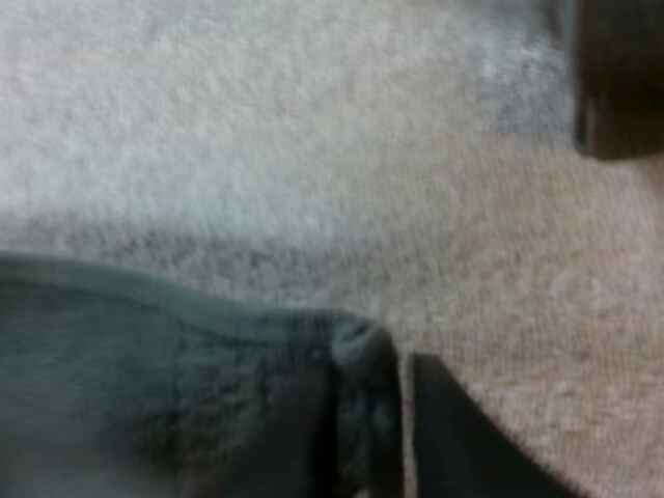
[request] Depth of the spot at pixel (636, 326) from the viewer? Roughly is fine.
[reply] About 19 cm.
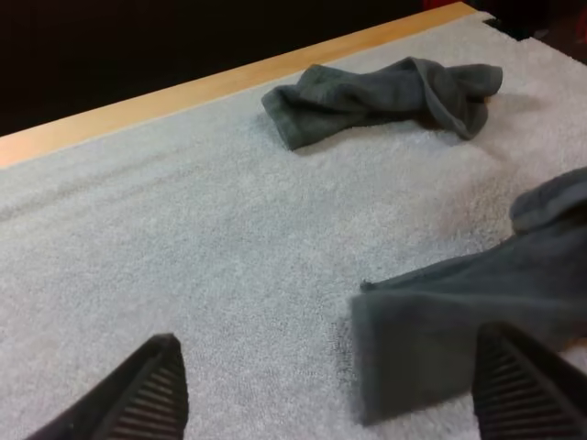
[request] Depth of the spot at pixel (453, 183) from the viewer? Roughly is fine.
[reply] About 56 cm.
